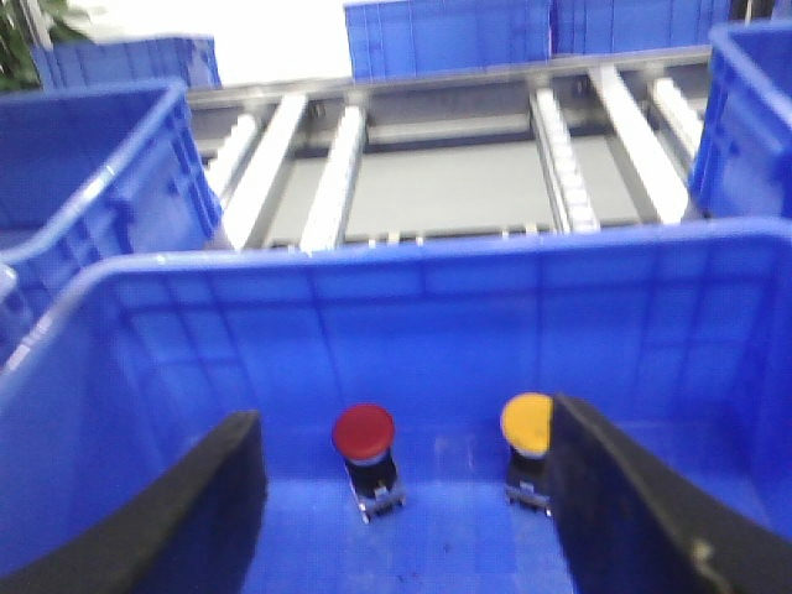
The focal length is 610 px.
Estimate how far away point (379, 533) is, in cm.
40.3
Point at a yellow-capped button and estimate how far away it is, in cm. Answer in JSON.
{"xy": [526, 413], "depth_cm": 36.1}
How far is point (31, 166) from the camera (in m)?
0.716
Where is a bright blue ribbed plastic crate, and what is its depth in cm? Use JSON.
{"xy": [400, 40], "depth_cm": 131.2}
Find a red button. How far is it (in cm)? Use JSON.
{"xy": [364, 432], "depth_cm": 37.1}
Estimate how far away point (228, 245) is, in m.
0.674
